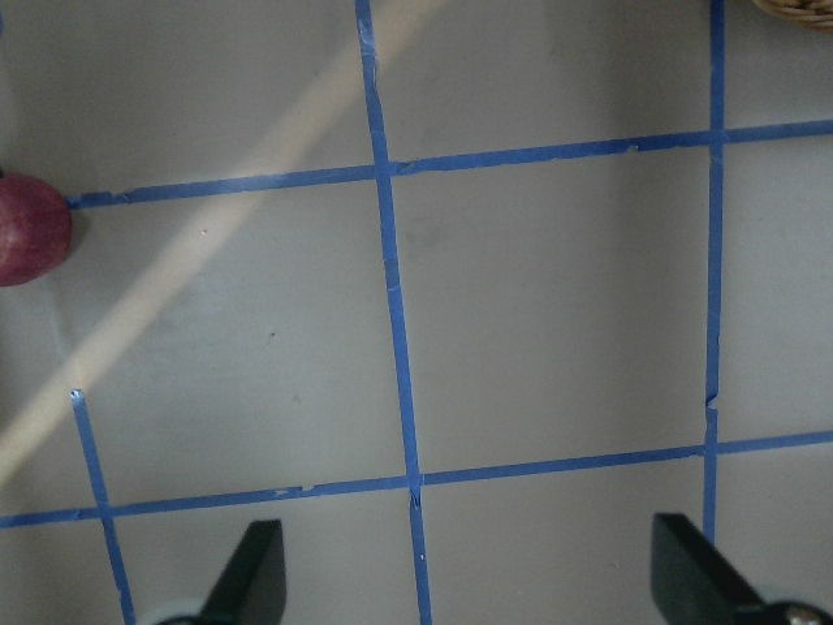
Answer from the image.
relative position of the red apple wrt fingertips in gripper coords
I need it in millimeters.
Left: 255 millimeters, up: 90 millimeters, forward: 231 millimeters.

